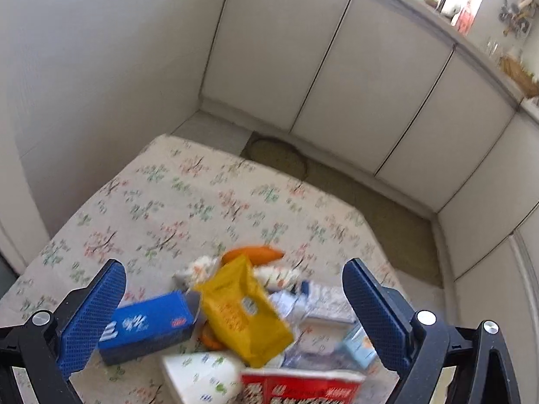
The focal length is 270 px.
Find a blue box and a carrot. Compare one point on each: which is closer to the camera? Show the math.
Blue box: at (147, 326), depth ≈ 22.8 cm
Carrot: at (258, 254), depth ≈ 35.6 cm
Compare the depths: 22.8 < 35.6
Answer: blue box
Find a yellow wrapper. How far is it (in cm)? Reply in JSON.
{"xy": [239, 311], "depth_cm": 28.0}
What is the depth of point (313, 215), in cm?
47.1
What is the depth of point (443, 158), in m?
0.840
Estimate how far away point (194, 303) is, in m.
0.271
